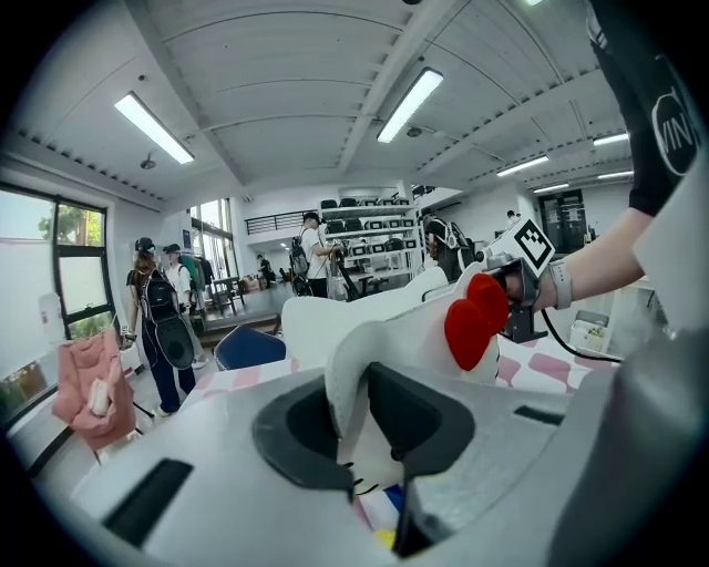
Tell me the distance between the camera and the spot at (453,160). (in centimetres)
293
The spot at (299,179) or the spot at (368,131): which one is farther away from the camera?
spot at (299,179)
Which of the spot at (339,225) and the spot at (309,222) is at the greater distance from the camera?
spot at (339,225)
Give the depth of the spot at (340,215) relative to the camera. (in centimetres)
295
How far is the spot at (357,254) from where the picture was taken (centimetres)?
309
